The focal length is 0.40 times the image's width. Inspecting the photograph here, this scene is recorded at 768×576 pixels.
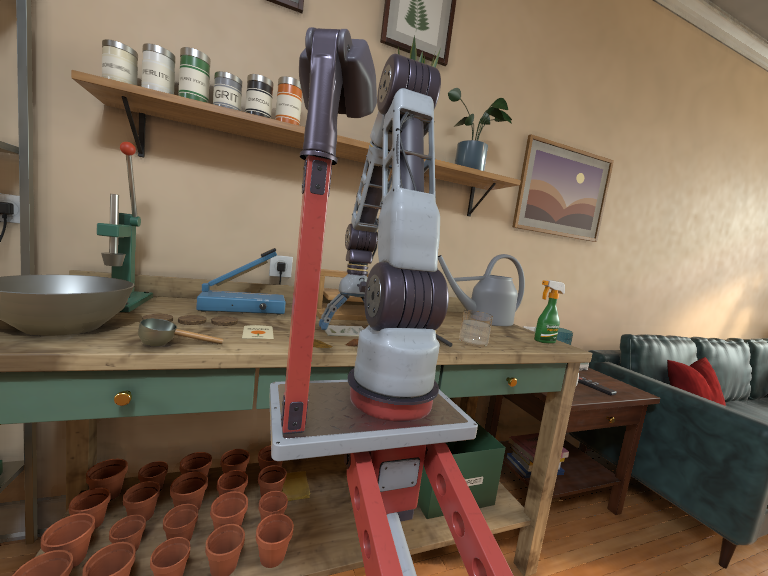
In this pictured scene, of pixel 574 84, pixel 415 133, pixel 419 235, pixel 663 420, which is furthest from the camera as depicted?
pixel 574 84

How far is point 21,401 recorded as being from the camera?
60.6cm

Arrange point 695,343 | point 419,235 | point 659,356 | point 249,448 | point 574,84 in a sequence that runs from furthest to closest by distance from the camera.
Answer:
point 695,343 → point 659,356 → point 574,84 → point 249,448 → point 419,235

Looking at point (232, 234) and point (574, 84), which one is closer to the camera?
point (232, 234)

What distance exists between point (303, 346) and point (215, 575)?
2.801 feet

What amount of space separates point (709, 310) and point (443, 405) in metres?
2.88

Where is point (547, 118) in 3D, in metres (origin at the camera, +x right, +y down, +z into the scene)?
(0.815, -0.845, 1.618)

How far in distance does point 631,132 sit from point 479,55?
1059mm

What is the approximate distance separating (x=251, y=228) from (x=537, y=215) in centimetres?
138.2

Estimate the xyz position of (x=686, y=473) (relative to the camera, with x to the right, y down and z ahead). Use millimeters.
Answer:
(1337, 820, 1435)

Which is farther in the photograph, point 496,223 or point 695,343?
point 695,343

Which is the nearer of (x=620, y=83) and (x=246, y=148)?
(x=246, y=148)

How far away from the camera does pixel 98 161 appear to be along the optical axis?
1.04 meters

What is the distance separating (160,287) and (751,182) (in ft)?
12.03

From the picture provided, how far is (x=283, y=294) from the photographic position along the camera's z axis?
127.0 centimetres

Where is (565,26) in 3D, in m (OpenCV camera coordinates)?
(0.876, -1.262, 1.568)

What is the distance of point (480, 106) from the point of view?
1.48 meters

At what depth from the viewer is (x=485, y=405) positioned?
5.856 ft

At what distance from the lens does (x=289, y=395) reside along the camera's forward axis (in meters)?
0.47

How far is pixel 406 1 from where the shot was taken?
1284mm

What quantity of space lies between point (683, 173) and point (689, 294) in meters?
0.84

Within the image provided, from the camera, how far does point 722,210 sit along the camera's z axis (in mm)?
2245

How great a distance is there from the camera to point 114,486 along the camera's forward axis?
1.05 metres
